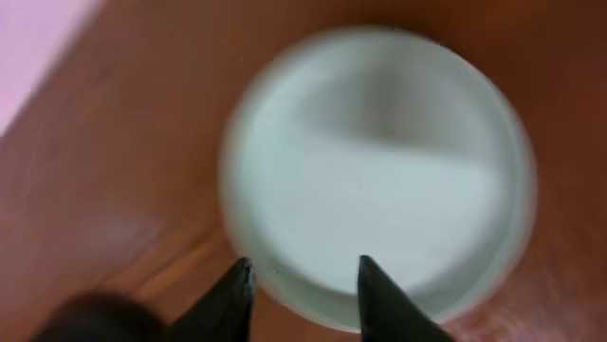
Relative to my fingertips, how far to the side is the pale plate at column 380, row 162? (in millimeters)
Right: 55 millimeters.
